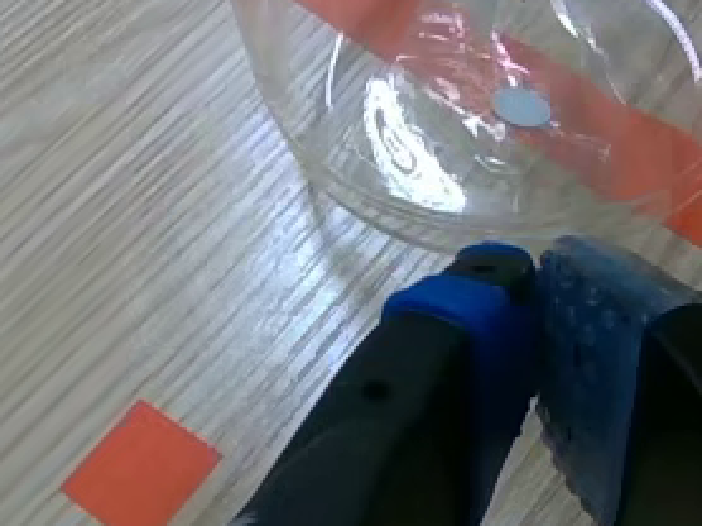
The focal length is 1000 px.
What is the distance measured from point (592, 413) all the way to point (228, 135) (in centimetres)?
11.6

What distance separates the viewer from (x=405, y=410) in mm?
90

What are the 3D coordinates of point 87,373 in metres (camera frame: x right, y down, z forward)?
(-0.047, 0.020, 0.184)

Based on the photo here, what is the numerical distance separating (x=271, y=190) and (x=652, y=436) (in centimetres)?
11.3

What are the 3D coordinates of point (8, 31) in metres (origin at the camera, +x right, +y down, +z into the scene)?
(-0.077, -0.052, 0.232)

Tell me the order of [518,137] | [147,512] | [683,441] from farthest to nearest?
1. [518,137]
2. [147,512]
3. [683,441]

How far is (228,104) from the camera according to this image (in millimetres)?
209

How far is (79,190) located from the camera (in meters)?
0.20

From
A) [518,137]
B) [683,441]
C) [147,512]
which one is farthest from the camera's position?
[518,137]

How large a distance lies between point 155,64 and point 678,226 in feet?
0.38

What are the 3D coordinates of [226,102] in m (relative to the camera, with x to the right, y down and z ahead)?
(-0.026, -0.033, 0.209)

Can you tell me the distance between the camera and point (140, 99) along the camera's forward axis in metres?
0.21

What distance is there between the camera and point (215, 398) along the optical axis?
17.7cm

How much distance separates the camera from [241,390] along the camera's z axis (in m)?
0.18

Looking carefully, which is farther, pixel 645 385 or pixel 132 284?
pixel 132 284

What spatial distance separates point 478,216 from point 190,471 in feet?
0.22

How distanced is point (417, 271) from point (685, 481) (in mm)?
93

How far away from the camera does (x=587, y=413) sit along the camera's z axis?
11.1cm

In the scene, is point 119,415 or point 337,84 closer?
point 119,415

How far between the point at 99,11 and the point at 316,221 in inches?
3.14

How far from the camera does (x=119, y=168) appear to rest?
0.21m

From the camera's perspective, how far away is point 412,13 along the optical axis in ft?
0.66

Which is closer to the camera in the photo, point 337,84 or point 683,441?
point 683,441
